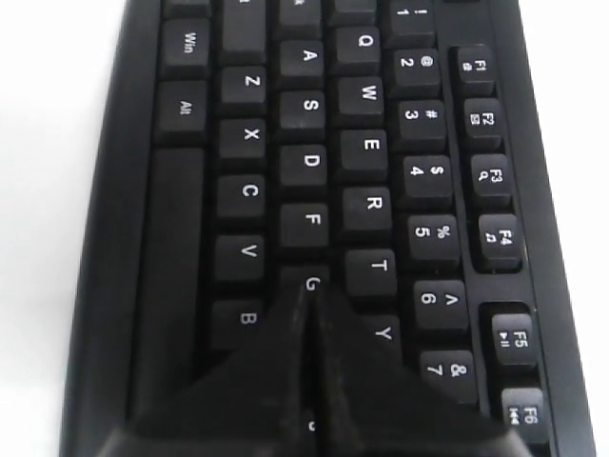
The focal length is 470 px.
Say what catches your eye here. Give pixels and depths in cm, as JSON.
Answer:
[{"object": "keyboard", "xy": [309, 161], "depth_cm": 14.5}]

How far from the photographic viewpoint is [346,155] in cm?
14.5

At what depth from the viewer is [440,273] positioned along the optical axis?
137 mm

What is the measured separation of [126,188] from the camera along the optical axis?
148 millimetres

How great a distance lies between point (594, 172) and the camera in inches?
6.71

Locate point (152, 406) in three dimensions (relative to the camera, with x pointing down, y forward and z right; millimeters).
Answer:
(53, 127, -41)

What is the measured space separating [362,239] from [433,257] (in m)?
0.021

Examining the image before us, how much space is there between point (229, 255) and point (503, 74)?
0.107 m

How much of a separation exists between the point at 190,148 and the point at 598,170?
0.471 ft

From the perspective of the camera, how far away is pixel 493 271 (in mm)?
137

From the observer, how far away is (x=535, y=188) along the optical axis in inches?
5.70

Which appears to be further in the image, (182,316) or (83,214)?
(83,214)

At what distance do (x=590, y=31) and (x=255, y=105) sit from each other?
13.9cm

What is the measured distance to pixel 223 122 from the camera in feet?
0.491

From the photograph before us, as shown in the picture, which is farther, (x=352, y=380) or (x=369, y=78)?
(x=369, y=78)

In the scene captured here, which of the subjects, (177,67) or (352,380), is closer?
(352,380)

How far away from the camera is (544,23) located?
0.187m

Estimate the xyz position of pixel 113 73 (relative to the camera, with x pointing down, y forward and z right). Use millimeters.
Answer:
(-47, 163, -66)
